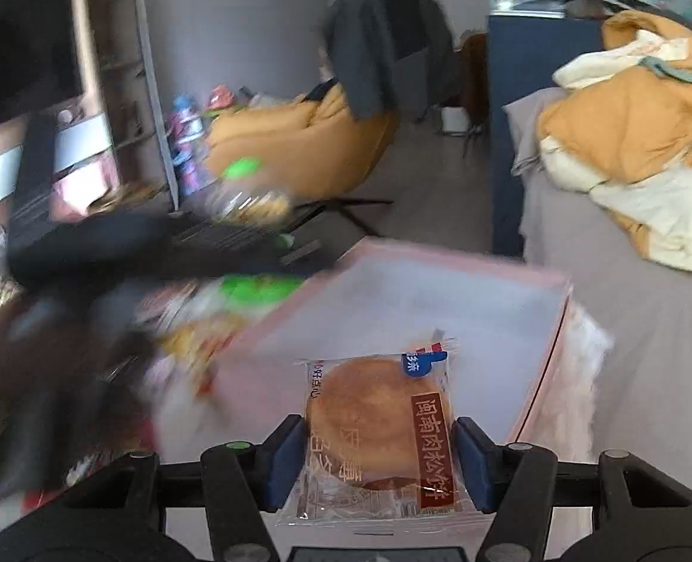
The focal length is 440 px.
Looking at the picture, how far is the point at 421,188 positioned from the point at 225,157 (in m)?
1.139

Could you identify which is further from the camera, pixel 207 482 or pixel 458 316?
pixel 458 316

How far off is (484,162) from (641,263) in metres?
2.274

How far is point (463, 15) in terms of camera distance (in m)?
4.011

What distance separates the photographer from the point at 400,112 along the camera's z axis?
1.341m

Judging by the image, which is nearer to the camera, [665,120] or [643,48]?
[665,120]

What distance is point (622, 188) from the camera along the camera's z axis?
718mm

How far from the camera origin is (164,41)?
8.252 feet

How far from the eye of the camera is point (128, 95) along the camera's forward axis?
2261mm

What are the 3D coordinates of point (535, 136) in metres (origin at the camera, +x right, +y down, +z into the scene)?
(0.516, -0.413, 1.104)

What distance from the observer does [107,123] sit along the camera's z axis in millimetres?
2052

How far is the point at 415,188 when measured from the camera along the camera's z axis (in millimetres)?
2413

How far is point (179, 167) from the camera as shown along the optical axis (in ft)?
9.201

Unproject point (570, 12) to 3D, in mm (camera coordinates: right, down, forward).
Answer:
(740, -949, 1173)

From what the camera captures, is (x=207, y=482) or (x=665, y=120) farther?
(x=665, y=120)

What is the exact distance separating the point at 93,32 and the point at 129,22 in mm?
281

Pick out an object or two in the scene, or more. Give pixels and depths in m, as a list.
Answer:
- wrapped round pastry (378, 431): 0.127 m

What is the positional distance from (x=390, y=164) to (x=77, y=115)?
6.404ft
